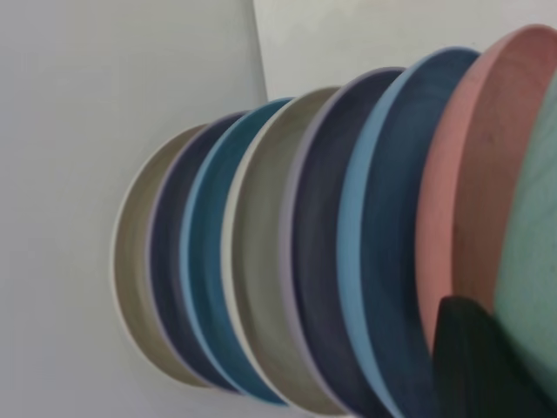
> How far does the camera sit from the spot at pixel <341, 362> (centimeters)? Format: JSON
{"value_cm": 24.2}
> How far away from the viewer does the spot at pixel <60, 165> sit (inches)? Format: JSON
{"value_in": 13.8}
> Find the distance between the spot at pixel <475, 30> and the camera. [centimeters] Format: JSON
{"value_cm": 36.7}
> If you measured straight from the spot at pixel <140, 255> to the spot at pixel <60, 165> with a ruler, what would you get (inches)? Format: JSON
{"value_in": 3.2}
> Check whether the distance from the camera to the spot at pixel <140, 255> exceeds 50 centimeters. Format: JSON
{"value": false}
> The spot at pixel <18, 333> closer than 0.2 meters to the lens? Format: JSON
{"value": false}
